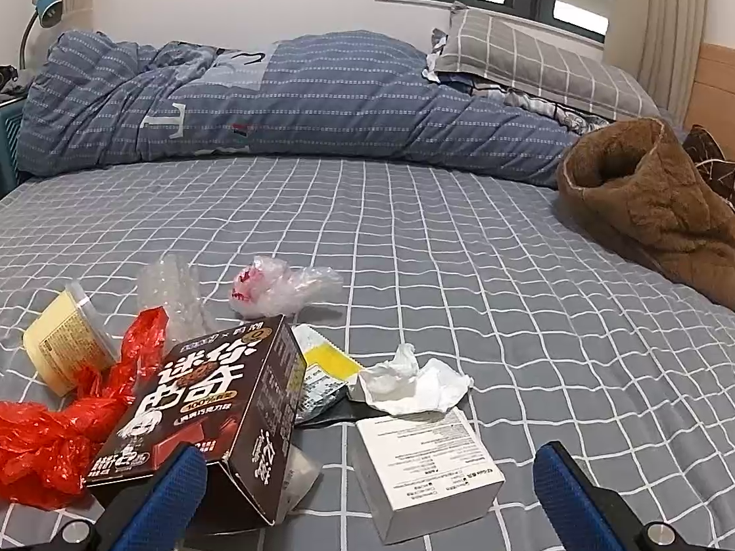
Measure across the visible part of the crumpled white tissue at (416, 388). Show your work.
Real size ≈ 6.1 cm
Edge pixels: (373, 366), (452, 407)
Apparent size = √((452 − 373)² + (407 − 366)²) = 89 px
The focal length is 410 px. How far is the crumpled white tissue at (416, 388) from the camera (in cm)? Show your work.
Depth = focal length × real size / apparent size = 410 × 6.1 / 89 = 28.1 cm
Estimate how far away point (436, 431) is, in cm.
24.4
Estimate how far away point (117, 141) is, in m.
0.770
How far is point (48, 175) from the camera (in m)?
0.761
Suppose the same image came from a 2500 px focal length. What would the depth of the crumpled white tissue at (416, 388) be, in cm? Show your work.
Depth = focal length × real size / apparent size = 2500 × 6.1 / 89 = 171.3 cm
